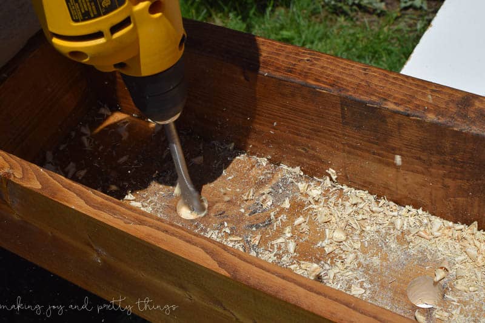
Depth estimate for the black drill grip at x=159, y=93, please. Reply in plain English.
The black drill grip at x=159, y=93 sits 708 mm from the camera.
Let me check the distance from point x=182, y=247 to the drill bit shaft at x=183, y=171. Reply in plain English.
Point x=182, y=247 and the drill bit shaft at x=183, y=171 sit about 164 mm from each other.
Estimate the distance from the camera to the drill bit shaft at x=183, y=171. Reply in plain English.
Along the camera's viewing axis, the drill bit shaft at x=183, y=171 is 797 mm out.
